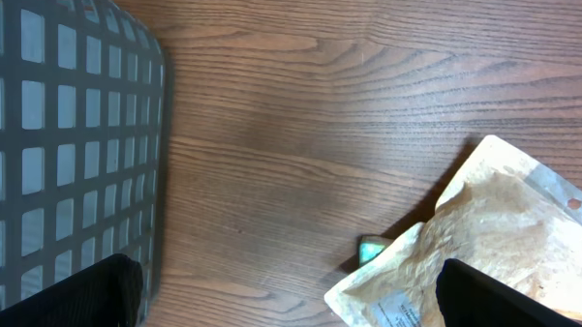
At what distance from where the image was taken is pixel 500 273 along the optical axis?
0.23 meters

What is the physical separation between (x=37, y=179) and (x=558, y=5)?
425 millimetres

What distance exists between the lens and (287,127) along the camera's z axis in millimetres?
334

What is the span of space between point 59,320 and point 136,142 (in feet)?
0.75

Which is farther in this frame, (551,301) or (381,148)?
(381,148)

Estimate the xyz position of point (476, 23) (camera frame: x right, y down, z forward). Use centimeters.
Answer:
(17.3, -13.1, 29.3)

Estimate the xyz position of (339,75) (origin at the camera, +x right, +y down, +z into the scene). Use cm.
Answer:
(4.9, -8.9, 31.9)

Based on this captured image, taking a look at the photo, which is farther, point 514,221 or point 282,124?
point 282,124

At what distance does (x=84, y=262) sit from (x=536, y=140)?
40.0 cm

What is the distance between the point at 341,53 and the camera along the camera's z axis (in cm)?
31.6

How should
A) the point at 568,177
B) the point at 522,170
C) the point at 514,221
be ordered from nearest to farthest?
the point at 514,221, the point at 522,170, the point at 568,177

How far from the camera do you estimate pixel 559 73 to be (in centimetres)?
28.8

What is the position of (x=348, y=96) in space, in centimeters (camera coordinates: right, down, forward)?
(5.8, -6.8, 32.0)

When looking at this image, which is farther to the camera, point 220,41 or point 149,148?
point 220,41

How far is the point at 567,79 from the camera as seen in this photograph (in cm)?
28.7

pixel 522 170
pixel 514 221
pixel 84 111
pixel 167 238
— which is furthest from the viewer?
pixel 167 238

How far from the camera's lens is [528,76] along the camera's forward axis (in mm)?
292

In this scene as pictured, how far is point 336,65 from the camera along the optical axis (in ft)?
1.04

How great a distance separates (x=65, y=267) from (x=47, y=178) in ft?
0.22

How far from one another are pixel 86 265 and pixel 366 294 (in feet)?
0.78

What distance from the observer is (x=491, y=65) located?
29.6cm

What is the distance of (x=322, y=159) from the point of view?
0.33m

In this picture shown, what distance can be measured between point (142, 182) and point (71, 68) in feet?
0.43
